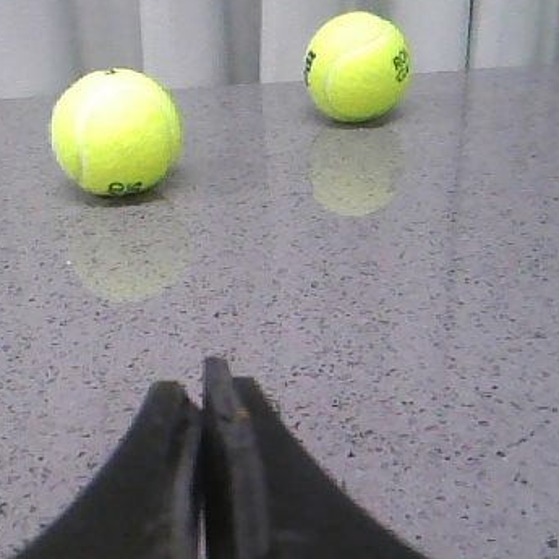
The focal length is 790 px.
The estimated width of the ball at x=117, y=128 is 0.071 m.
